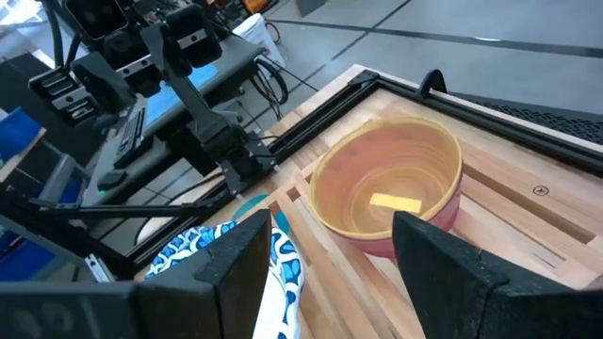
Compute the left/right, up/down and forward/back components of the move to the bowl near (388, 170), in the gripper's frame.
It's 6.5 cm right, 4.4 cm down and 17.0 cm forward.
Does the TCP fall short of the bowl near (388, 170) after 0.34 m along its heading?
nope
